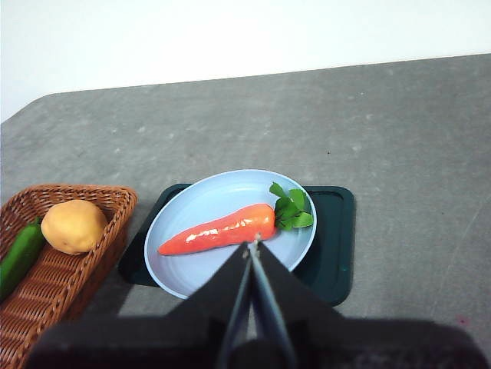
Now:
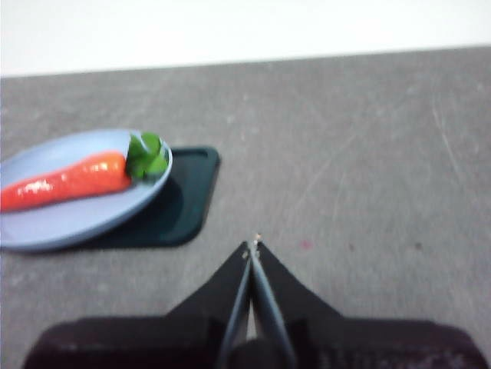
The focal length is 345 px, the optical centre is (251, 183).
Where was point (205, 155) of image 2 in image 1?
[340, 198]
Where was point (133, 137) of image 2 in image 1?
[276, 185]
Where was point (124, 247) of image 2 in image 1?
hidden
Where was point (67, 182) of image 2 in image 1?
[227, 232]
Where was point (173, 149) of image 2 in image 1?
[308, 189]
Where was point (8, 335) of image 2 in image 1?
out of view
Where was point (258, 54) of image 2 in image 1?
[376, 57]
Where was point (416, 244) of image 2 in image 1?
out of view
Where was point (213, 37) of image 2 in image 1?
[328, 42]
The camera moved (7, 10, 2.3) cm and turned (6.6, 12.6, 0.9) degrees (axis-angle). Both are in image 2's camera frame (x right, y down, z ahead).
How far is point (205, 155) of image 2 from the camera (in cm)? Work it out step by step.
Match in image 1: (340, 198)
Lens distortion: small
Without the rotation = (340, 198) rotated by (-6.6, -12.6, -0.9) degrees = (263, 236)
Parallax in y = 236 - 155 = 81 px
Pixels from centre = 236 - 183 = 53 px
Depth = (focal length * move down - pixels from centre * move ahead) / parallax = (345 * 10 - 53 * 2.3) / 81 = (3450 - 121.9) / 81 = 3328.1 / 81 = 41.1 cm
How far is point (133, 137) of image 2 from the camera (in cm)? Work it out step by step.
Match in image 1: (276, 185)
Lens distortion: small
Without the rotation = (276, 185) rotated by (-6.6, -12.6, -0.9) degrees = (200, 225)
Parallax in y = 225 - 137 = 88 px
Pixels from centre = 225 - 183 = 42 px
Depth = (focal length * move down - pixels from centre * move ahead) / parallax = (345 * 10 - 42 * 2.3) / 88 = (3450 - 96.6) / 88 = 3353.4 / 88 = 38.1 cm
